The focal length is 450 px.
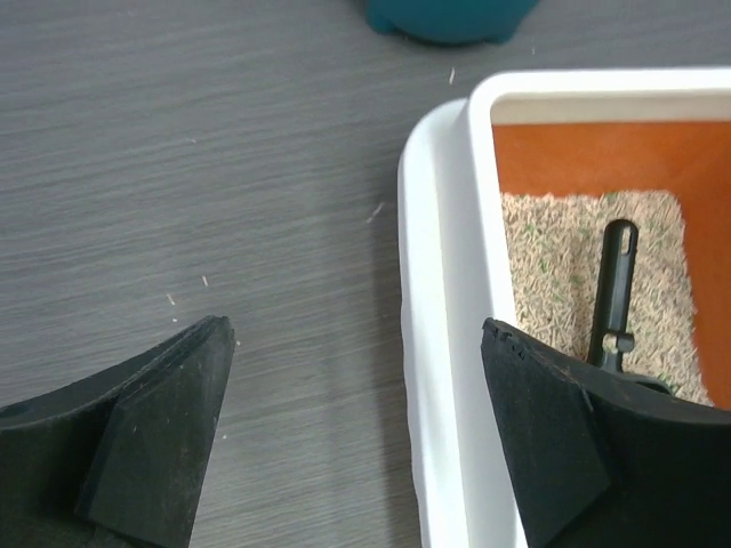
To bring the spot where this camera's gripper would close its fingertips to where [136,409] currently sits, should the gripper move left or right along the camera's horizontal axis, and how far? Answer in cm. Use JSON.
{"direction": "left", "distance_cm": 4.1}

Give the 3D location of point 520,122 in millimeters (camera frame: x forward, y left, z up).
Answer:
(291, -100, 100)

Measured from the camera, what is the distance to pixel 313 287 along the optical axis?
0.374 metres

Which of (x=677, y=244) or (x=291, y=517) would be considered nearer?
(x=291, y=517)

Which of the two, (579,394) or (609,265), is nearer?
(579,394)

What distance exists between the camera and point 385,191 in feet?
1.300

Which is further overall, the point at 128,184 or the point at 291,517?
the point at 128,184

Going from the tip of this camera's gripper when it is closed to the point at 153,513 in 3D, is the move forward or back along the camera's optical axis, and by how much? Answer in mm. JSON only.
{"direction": "back", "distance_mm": 55}

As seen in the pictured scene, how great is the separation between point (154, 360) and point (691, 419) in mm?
105

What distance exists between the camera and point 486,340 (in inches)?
5.78

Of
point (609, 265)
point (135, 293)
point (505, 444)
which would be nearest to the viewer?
point (505, 444)

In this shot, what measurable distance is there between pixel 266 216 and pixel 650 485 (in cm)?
35.6

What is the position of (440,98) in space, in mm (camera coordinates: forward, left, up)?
(419, -69, 167)

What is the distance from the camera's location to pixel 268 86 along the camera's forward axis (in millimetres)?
415

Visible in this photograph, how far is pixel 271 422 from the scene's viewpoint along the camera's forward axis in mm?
349

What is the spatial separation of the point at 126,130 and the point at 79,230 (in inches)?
3.86

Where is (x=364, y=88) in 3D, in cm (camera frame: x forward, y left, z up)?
(41.8, 0.2, 17.6)

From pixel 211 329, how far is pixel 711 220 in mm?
390

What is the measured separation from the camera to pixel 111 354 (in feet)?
1.162

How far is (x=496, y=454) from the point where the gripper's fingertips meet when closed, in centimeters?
11.1

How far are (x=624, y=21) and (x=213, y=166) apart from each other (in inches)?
17.00

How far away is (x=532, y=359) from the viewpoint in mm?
107

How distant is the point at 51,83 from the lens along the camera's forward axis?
40.6 centimetres

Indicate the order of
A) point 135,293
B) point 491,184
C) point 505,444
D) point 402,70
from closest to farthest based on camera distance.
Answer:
point 505,444
point 491,184
point 135,293
point 402,70

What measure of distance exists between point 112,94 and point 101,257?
15.5cm

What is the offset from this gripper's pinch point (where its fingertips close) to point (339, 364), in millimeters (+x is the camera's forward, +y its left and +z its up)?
(212, 18, -53)

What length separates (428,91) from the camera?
421mm
